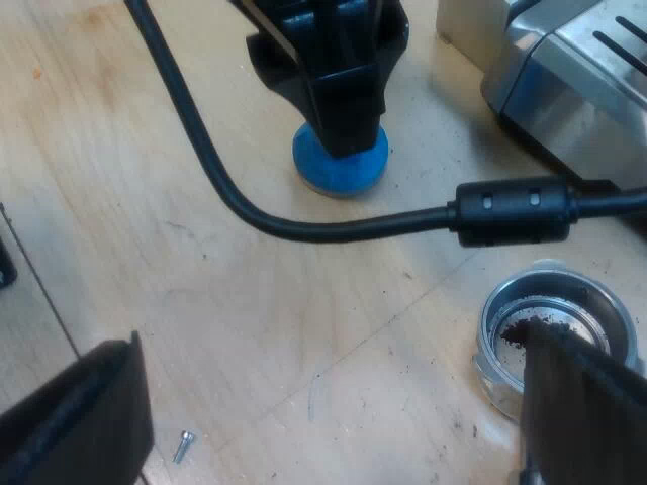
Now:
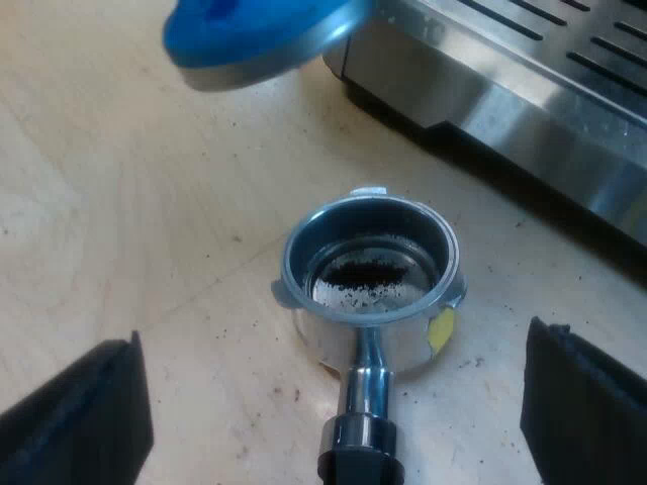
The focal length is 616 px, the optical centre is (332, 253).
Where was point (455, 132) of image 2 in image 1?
[613, 189]
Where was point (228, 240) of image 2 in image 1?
[400, 277]
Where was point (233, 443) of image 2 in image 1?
[426, 469]
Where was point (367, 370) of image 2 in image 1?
hidden
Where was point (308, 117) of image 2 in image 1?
[461, 147]
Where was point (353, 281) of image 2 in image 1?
[527, 339]
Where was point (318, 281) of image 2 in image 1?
[498, 338]
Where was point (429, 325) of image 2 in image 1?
hidden
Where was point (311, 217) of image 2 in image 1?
[502, 286]
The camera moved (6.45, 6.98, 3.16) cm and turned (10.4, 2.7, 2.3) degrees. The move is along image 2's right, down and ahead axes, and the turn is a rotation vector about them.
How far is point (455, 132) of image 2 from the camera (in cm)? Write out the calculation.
Same point in image 1: (613, 189)
Lens distortion: small
With the camera's turn undone = (613, 189) rotated by (-10.4, -2.7, -2.3) degrees = (577, 291)
Parallax in y = 291 - 132 = 159 px
Pixels from centre = 291 - 253 = 38 px
Depth = (focal length * move down - pixels from centre * move ahead) / parallax = (616 * 6.98 - 38 * 3.16) / 159 = (4299.68 - 120.08) / 159 = 4179.6 / 159 = 26.3 cm
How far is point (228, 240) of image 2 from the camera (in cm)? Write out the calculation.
Same point in image 1: (400, 277)
Lens distortion: small
With the camera's turn undone = (400, 277) rotated by (-10.4, -2.7, -2.3) degrees = (375, 388)
Parallax in y = 388 - 240 = 148 px
Pixels from centre = 388 - 253 = 135 px
Depth = (focal length * move down - pixels from centre * move ahead) / parallax = (616 * 6.98 - 135 * 3.16) / 148 = (4299.68 - 426.6) / 148 = 3873.08 / 148 = 26.2 cm
